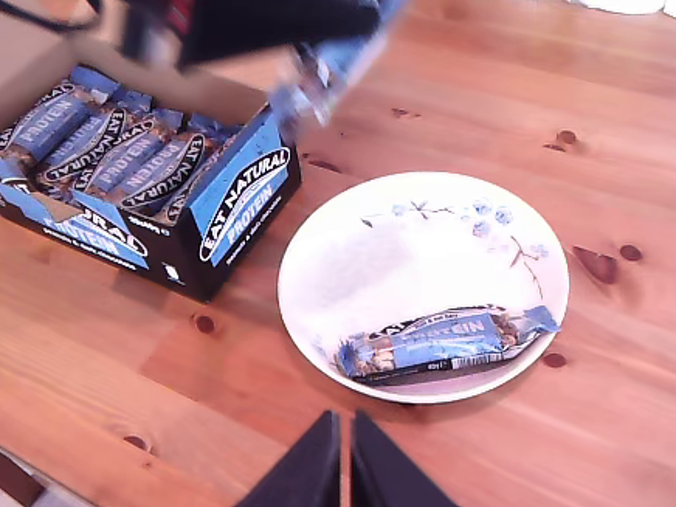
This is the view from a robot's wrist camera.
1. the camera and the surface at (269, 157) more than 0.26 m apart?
yes
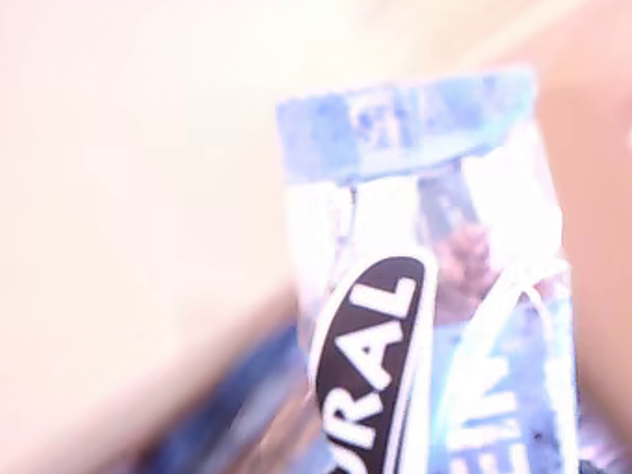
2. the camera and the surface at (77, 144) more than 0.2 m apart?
yes
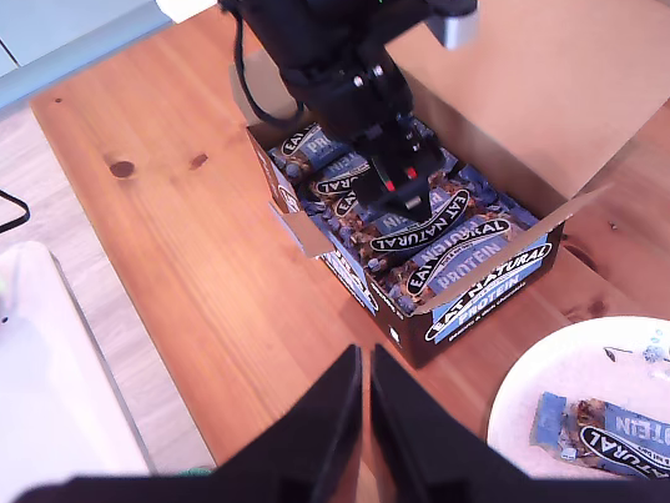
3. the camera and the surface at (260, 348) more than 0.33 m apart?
yes
